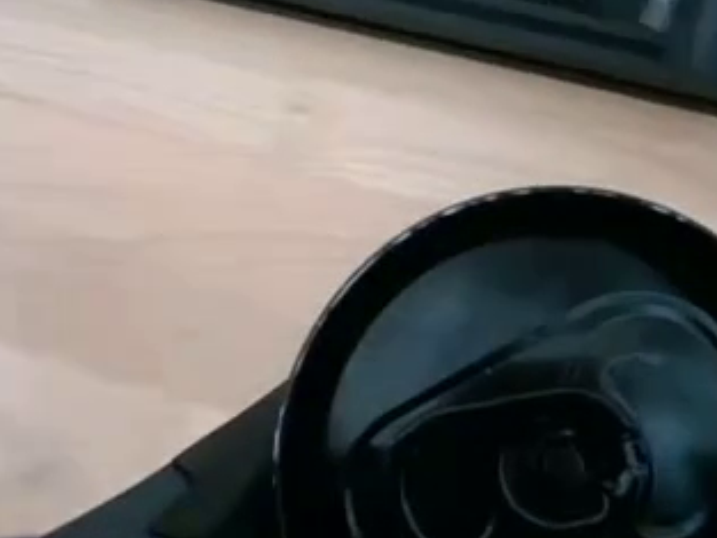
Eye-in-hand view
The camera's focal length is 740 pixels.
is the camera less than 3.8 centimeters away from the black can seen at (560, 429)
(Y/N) N
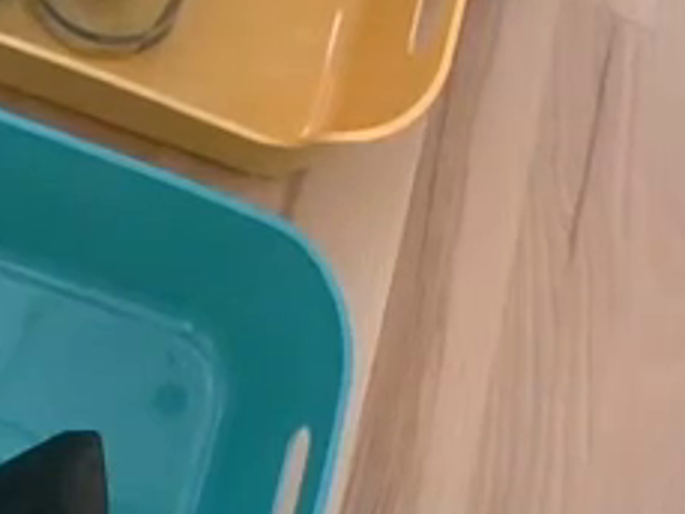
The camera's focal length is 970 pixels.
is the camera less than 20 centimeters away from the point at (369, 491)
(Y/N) N
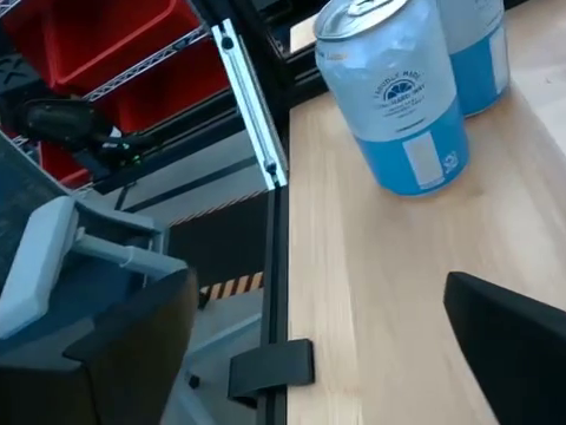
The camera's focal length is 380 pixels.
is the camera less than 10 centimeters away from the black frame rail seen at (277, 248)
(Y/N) N
